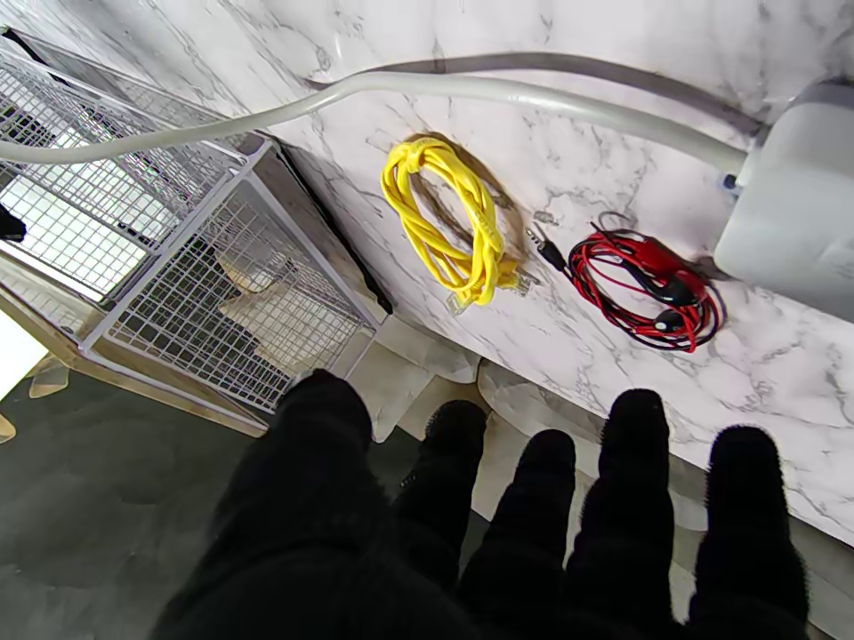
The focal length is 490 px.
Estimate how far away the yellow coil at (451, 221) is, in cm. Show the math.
Real size ≈ 8.8 cm
Opposite edges: (407, 142), (493, 294)
Size in the image = √((493 - 407)² + (294 - 142)²) = 175 px
Distance from the camera = focal length × real size / size in the image = 490 × 8.8 / 175 = 24.6 cm
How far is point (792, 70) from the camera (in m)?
0.116
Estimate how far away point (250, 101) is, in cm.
29.6
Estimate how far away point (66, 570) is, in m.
0.758
